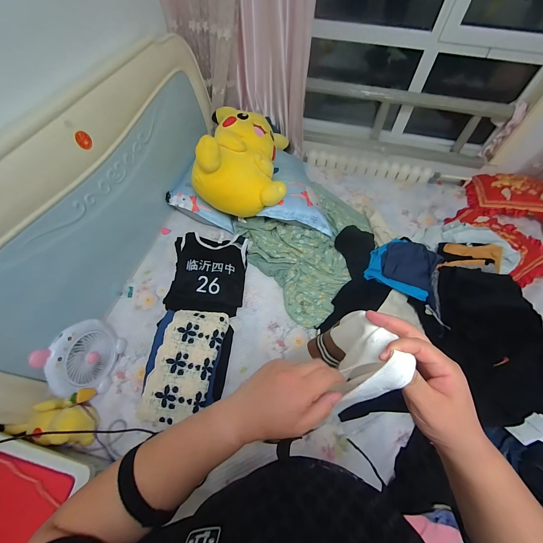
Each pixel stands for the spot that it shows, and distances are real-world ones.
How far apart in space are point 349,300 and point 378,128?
4.303 ft

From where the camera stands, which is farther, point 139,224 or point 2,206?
point 139,224

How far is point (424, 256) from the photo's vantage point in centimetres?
121.6

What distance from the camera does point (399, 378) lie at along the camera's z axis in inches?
10.55

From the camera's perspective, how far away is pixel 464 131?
165.9 centimetres

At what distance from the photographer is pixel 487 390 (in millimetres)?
845

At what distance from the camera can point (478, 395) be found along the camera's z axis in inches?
33.96

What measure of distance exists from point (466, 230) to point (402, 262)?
429 mm

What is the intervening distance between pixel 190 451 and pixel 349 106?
250.6cm

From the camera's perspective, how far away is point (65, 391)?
2.925 ft

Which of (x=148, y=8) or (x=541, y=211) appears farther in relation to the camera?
(x=541, y=211)

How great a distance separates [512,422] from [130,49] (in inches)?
86.35

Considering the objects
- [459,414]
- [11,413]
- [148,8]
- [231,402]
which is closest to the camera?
[459,414]

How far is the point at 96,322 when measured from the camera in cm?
98.8

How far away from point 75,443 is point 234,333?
2.184 feet

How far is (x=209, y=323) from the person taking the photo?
40.99 inches

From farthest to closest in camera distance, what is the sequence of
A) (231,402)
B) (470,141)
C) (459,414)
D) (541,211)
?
(470,141), (541,211), (231,402), (459,414)

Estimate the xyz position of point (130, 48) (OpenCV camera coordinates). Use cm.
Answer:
(-67.3, -106.4, 126.5)

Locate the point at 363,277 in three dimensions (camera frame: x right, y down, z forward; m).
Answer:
(0.447, 0.032, 1.242)

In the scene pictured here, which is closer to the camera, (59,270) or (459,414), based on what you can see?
(459,414)

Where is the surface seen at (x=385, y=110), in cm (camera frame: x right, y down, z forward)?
(73.5, -103.3, 165.9)

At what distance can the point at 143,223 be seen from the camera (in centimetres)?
136.3

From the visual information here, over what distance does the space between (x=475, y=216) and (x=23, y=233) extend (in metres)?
2.075
